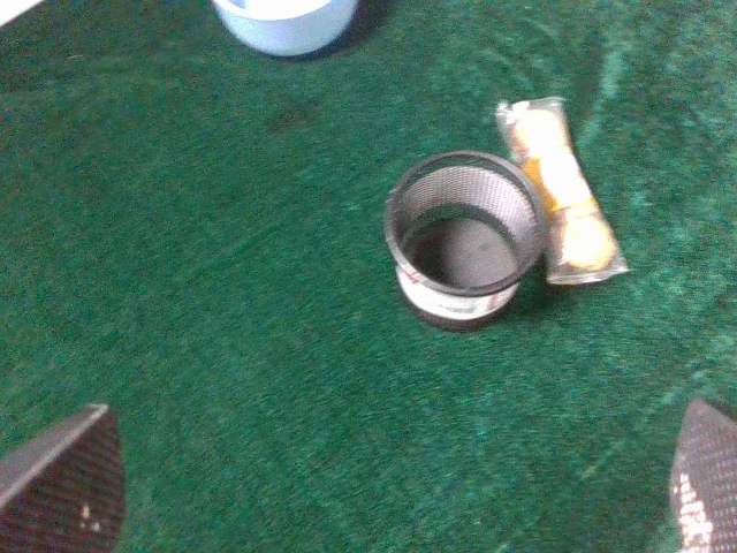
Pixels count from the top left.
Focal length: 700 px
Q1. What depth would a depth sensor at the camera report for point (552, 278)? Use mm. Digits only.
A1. 448

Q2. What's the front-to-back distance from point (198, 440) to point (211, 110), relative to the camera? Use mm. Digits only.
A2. 79

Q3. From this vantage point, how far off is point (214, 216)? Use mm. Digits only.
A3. 501

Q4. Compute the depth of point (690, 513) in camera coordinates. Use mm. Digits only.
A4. 105

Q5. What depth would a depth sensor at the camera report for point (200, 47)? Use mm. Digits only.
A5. 548

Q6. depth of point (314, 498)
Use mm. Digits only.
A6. 435

